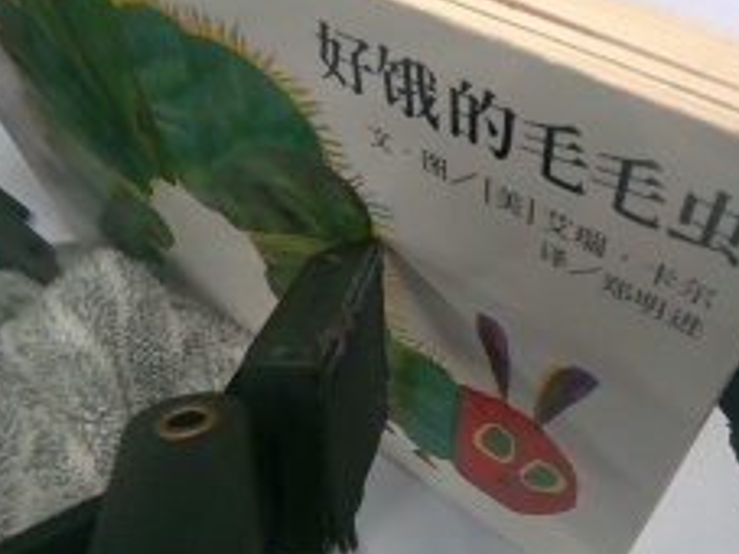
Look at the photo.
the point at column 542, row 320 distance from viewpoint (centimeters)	8
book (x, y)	column 447, row 184
